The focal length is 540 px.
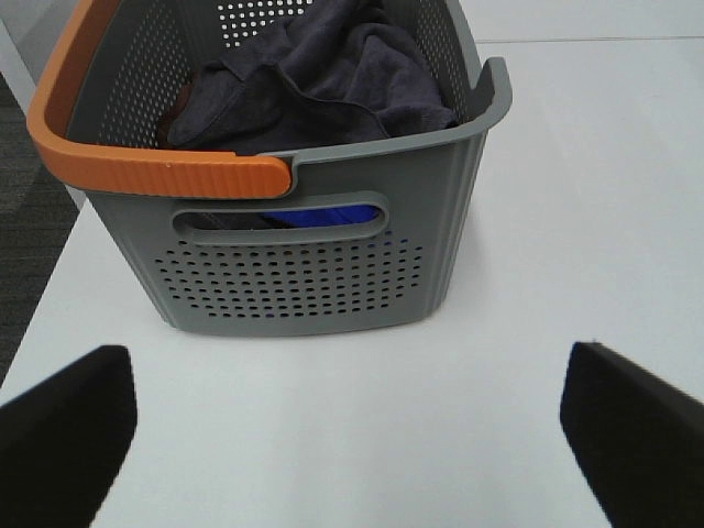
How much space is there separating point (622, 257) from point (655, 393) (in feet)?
1.345

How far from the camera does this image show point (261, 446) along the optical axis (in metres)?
0.365

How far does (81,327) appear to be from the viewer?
43.0 cm

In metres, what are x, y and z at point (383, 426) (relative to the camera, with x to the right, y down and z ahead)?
(0.023, 0.127, 0.371)

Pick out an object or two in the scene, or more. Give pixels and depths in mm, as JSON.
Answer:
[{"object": "bunched towel", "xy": [330, 76], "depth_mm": 512}, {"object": "basket", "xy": [319, 275], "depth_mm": 351}]

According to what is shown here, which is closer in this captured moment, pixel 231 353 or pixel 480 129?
pixel 480 129

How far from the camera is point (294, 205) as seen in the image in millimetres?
288

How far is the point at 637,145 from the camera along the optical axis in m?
0.559

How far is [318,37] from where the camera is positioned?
499 mm

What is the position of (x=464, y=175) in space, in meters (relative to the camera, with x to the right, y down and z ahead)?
(0.064, -0.036, 0.303)

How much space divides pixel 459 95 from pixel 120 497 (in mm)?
355

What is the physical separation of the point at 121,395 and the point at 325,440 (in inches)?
10.82

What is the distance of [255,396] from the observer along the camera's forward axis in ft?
1.273

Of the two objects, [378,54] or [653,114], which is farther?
[653,114]

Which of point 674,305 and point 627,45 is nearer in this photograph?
point 674,305

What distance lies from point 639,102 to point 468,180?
410 millimetres

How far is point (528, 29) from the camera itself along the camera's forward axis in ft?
2.371

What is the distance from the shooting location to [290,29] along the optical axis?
20.76 inches
